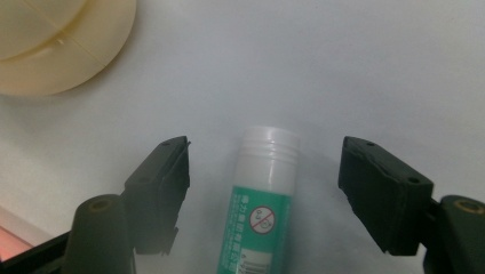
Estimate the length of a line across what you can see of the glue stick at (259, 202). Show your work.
Real size ≈ 2.3 cm
Endpoints: (231, 198), (289, 207)
Apparent size = √((289 − 231)² + (207 − 198)²) = 59 px
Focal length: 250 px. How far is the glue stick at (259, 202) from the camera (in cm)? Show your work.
Depth = focal length × real size / apparent size = 250 × 2.3 / 59 = 9.7 cm
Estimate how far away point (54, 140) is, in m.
0.13
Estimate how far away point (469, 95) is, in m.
0.12
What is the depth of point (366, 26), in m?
0.14
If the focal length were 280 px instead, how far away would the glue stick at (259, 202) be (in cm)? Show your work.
Depth = focal length × real size / apparent size = 280 × 2.3 / 59 = 10.9 cm
